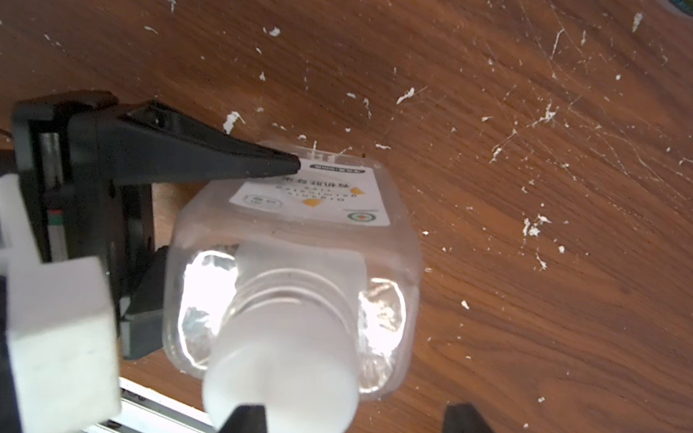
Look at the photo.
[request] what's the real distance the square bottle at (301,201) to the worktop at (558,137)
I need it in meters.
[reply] 0.192
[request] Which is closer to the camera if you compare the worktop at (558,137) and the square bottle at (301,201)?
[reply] square bottle
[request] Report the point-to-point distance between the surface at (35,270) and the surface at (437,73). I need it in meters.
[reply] 0.221
